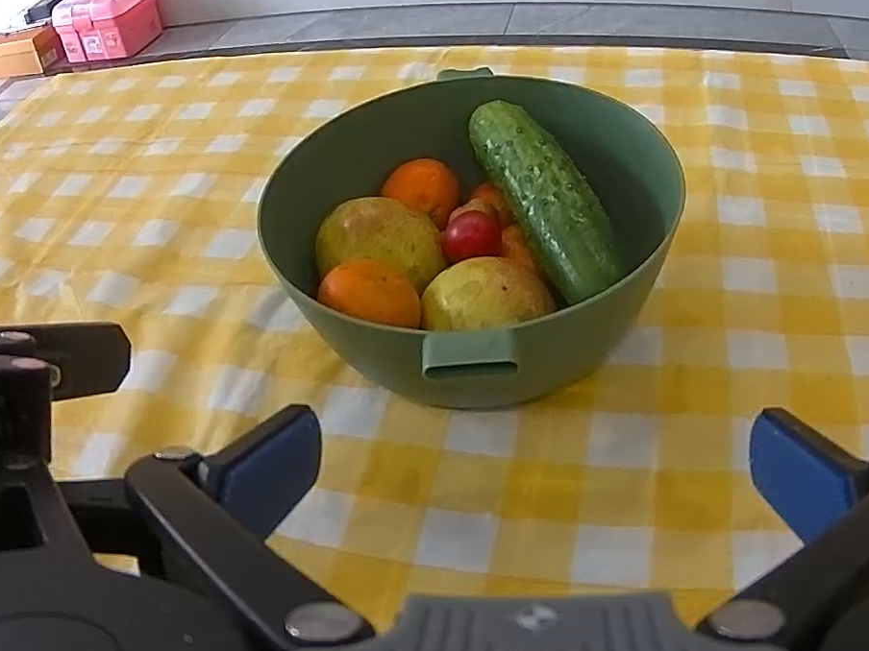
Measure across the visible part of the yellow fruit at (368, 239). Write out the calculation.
True size ~ 6.1 cm
Edges: (317, 233), (442, 249)
Size in pixels = sqrt((442 - 317)**2 + (249 - 233)**2) = 126 px
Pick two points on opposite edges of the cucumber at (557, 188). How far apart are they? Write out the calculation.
True size ~ 3.6 cm
Edges: (515, 213), (582, 174)
Size in pixels = sqrt((582 - 515)**2 + (213 - 174)**2) = 78 px
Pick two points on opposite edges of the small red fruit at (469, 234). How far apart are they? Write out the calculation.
True size ~ 2.9 cm
Edges: (442, 239), (500, 229)
Size in pixels = sqrt((500 - 442)**2 + (239 - 229)**2) = 59 px
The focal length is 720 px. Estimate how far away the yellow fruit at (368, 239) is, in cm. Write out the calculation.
Distance from the camera = focal length * true size / size in pixels = 720 * 6.1 / 126 = 34.9 cm
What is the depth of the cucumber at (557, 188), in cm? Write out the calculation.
Distance from the camera = focal length * true size / size in pixels = 720 * 3.6 / 78 = 33.2 cm
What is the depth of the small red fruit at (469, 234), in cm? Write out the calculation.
Distance from the camera = focal length * true size / size in pixels = 720 * 2.9 / 59 = 35.4 cm
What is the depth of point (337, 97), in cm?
56.2
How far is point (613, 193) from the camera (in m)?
0.383
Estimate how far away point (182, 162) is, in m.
0.505
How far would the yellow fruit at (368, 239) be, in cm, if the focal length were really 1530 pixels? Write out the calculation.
Distance from the camera = focal length * true size / size in pixels = 1530 * 6.1 / 126 = 74.1 cm
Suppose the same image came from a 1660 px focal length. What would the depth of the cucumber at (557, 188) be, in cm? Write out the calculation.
Distance from the camera = focal length * true size / size in pixels = 1660 * 3.6 / 78 = 76.6 cm
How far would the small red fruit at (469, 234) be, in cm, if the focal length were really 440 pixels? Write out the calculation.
Distance from the camera = focal length * true size / size in pixels = 440 * 2.9 / 59 = 21.6 cm
